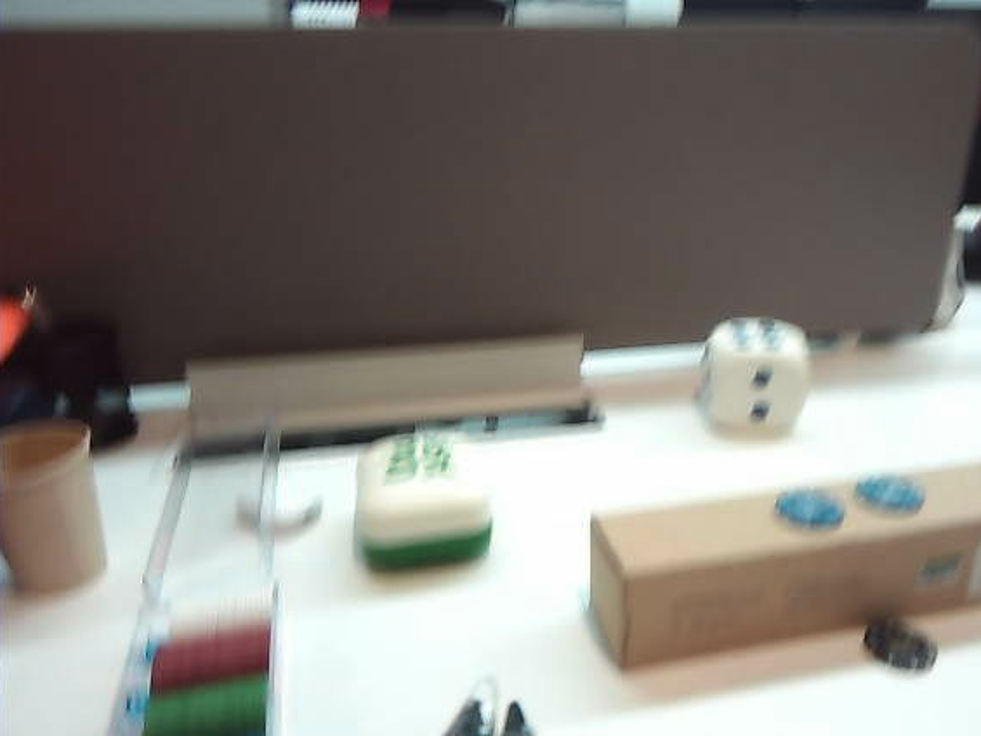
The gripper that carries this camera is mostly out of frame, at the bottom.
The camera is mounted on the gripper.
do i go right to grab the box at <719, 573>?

Yes

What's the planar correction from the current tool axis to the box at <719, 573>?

Right: 89 mm, down: 199 mm

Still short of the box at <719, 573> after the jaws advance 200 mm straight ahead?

Yes

